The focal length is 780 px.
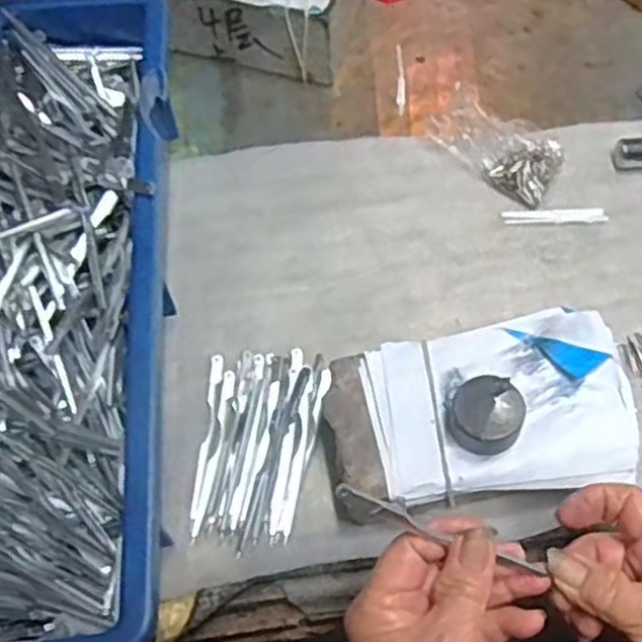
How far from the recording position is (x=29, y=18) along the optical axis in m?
0.551

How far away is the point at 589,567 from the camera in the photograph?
0.330 meters

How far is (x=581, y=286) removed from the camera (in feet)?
1.628

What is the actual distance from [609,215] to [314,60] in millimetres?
236

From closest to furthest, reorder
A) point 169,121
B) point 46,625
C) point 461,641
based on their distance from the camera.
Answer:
1. point 461,641
2. point 46,625
3. point 169,121

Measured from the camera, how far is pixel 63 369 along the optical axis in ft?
1.456

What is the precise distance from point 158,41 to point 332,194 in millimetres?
141

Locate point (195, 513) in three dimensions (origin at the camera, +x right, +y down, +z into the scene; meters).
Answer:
(-0.069, 0.108, 0.436)

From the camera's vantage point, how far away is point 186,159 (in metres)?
0.561

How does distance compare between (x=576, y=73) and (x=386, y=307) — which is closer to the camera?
(x=386, y=307)

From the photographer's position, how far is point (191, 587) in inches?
16.27

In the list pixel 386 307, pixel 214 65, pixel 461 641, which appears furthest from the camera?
pixel 214 65

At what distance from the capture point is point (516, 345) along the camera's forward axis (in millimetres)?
431

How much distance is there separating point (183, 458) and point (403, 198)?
0.228 m

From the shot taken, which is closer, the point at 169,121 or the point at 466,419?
the point at 466,419

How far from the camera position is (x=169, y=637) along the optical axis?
1.336 feet

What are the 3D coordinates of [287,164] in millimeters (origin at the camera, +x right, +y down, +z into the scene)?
(-21, -106, 554)

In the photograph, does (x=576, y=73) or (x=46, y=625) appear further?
(x=576, y=73)

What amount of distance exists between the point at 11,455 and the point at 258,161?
251 mm

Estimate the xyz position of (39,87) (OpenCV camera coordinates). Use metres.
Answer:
(-0.164, -0.136, 0.506)

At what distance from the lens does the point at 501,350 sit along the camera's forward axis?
43.1cm

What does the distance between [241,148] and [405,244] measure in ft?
0.451

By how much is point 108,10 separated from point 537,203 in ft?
1.003
